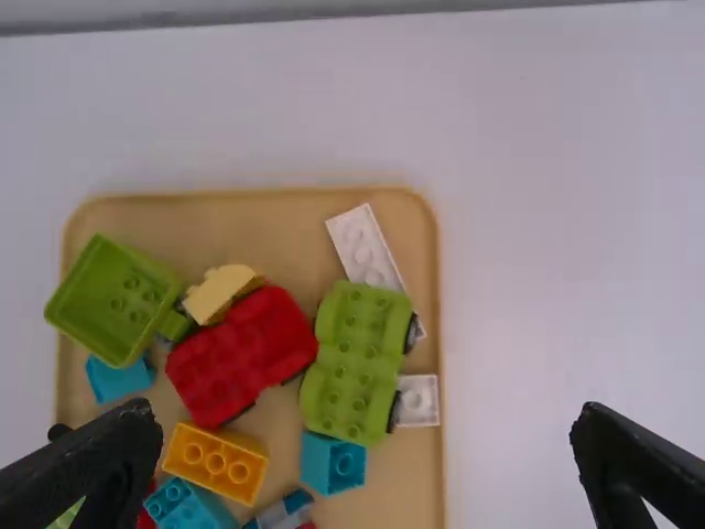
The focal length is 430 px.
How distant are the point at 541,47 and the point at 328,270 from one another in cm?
21.7

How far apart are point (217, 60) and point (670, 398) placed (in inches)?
15.47

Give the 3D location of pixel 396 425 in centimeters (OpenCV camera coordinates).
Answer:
(2.2, 10.2, 27.8)

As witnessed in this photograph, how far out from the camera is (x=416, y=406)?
275mm

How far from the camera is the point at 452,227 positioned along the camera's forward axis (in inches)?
11.64

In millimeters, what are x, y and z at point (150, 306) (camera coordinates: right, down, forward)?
(-136, 24, 274)

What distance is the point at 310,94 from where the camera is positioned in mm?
311

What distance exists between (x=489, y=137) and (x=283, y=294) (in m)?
0.178

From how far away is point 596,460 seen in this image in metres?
0.086

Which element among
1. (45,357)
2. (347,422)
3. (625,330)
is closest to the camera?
(347,422)

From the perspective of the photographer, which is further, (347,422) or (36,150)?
(36,150)

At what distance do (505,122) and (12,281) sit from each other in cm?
37.6

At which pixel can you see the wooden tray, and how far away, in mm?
[397,485], 280 mm

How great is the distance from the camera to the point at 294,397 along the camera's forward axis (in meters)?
0.292

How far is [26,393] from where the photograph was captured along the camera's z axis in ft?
1.012

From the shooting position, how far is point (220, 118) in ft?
1.031

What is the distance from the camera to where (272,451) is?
0.955 feet

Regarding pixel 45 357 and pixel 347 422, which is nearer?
pixel 347 422
